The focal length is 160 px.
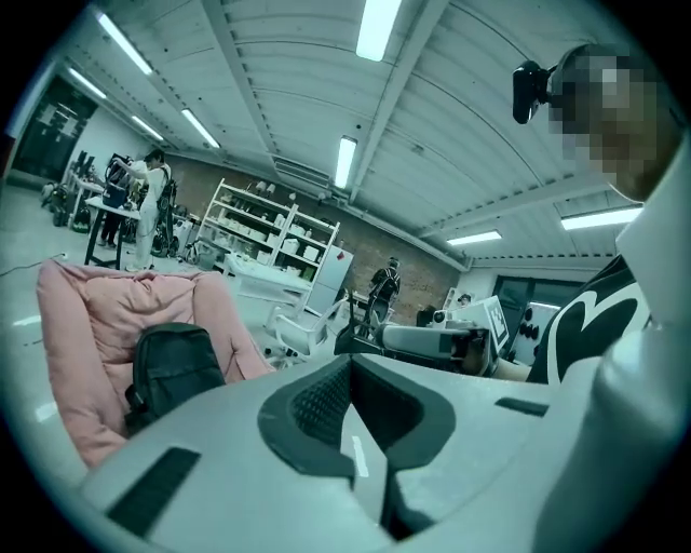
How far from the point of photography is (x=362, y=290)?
4131mm

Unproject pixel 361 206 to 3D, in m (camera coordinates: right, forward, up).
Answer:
(0.324, 3.821, 1.715)

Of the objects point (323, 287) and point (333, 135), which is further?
point (323, 287)

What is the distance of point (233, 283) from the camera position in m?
1.164

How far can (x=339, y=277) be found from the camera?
3541 mm

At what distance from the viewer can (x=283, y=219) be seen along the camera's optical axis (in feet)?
11.143

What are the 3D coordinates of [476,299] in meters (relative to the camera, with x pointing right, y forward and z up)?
(3.576, 3.833, -0.648)

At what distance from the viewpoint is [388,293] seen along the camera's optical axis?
7.446 feet

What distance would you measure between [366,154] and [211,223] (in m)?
3.634

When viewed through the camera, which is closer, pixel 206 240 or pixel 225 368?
pixel 225 368

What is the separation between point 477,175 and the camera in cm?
162.4

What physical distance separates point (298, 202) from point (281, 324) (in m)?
3.388

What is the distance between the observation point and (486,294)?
3.597m

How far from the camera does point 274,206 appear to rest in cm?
328.9

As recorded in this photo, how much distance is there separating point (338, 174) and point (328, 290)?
2.284 metres

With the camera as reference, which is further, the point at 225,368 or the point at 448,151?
the point at 448,151

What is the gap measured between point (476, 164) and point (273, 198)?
3922 millimetres
